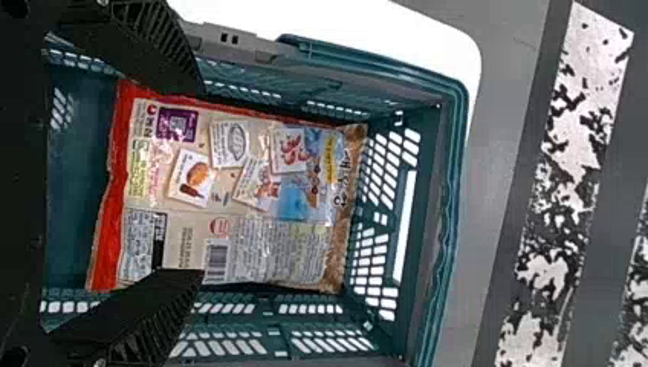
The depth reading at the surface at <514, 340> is 1.44m.
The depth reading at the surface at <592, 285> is 1.57m.
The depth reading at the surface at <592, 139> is 1.51m.
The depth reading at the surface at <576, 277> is 1.54m.
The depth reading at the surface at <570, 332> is 1.54m.
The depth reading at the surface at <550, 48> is 1.41m.
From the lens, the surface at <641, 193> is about 1.63m away.
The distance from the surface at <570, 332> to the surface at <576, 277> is 0.26m.
